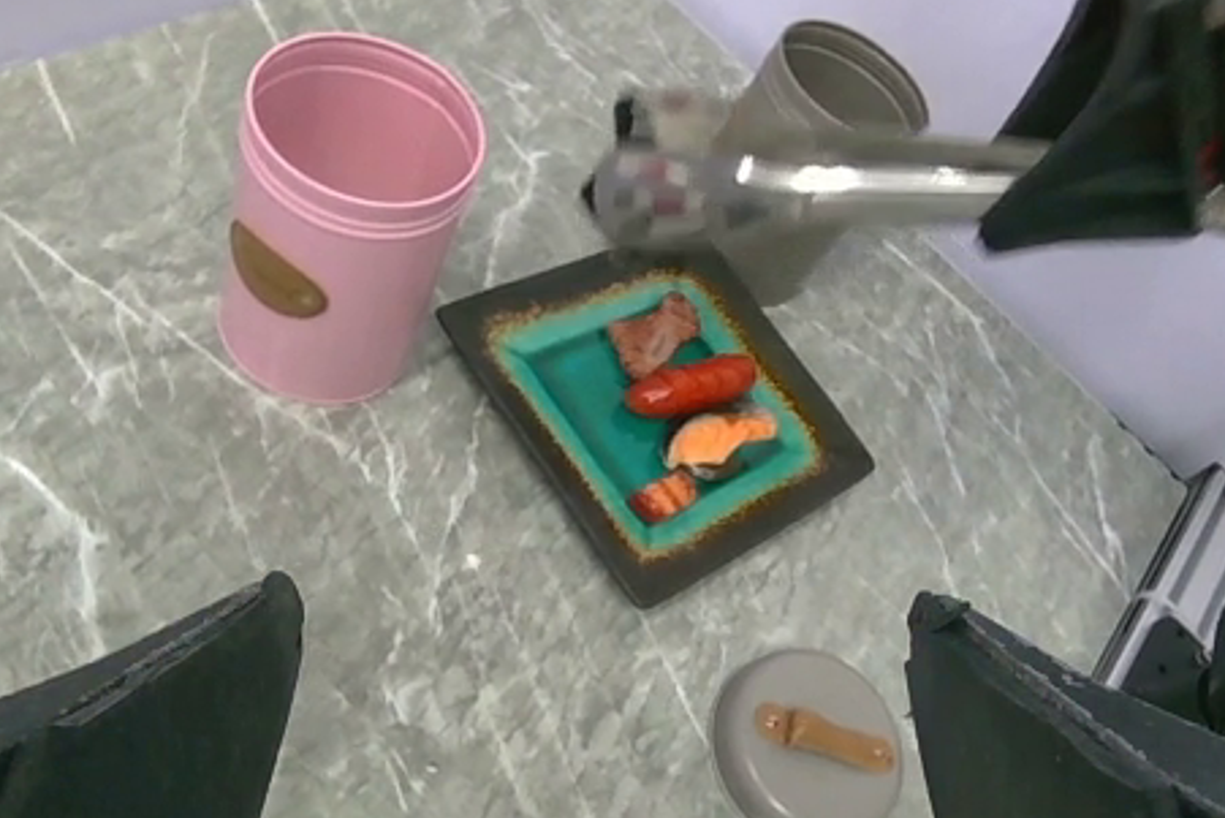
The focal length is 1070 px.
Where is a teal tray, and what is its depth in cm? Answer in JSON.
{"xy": [528, 341], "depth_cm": 62.5}
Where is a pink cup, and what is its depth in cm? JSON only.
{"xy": [359, 139], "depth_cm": 52.9}
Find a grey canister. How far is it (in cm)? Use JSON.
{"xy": [867, 99], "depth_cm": 69.3}
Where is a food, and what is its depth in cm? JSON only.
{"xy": [680, 389], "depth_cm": 62.3}
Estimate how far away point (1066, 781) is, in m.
0.094
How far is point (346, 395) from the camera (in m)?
0.566
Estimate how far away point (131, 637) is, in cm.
47.2
